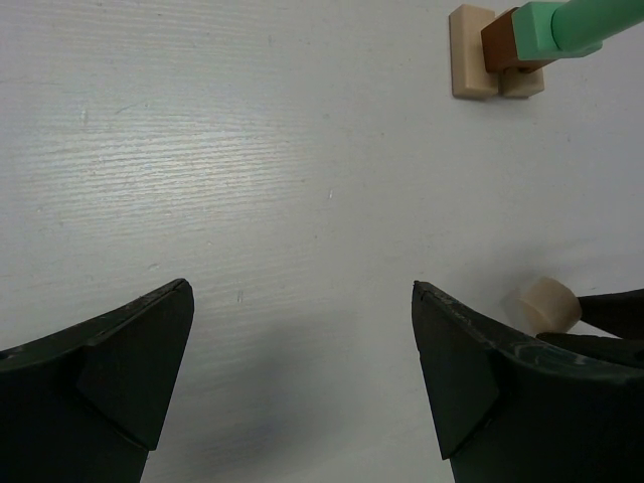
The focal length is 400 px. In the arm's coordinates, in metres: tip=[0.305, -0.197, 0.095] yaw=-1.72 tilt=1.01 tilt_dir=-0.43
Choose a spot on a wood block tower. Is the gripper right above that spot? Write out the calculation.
Wood block tower: at (500, 45)
Where the gripper would land: (247, 283)
Gap right in the picture ≈ 0.158 m
Gap up in the picture ≈ 0.155 m
Picture right, in the arm's axes = (cos(yaw), sin(yaw)) = (cos(-1.72), sin(-1.72)) = (-0.149, -0.989)
Picture up, in the arm's axes = (-sin(yaw), cos(yaw)) = (0.989, -0.149)
Move = gap right × picture right + gap up × picture up = 0.158 × (-0.149, -0.989) + 0.155 × (0.989, -0.149) = (0.130, -0.179) m
Target = tip + move = (0.305, -0.197) + (0.130, -0.179) = (0.435, -0.376) m
Distance to move = √(0.130² + (-0.179)²) = 0.221 m
Lined up (within 0.02 m)? 0.221 ≥ 0.02, so no
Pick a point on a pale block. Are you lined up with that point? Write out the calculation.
Pale block: at (543, 305)
Where the gripper would land: (247, 283)
Gap right in the picture ≈ 0.197 m
Gap up in the picture ≈ -0.017 m
Picture right, in the arm's axes = (cos(yaw), sin(yaw)) = (cos(-1.72), sin(-1.72)) = (-0.149, -0.989)
Picture up, in the arm's axes = (-sin(yaw), cos(yaw)) = (0.989, -0.149)
Move = gap right × picture right + gap up × picture up = 0.197 × (-0.149, -0.989) + (-0.017) × (0.989, -0.149) = (-0.046, -0.192) m
Target = tip + move = (0.305, -0.197) + (-0.046, -0.192) = (0.259, -0.389) m
Distance to move = √((-0.046)² + (-0.192)²) = 0.197 m
Lined up (within 0.02 m)? 0.197 ≥ 0.02, so no
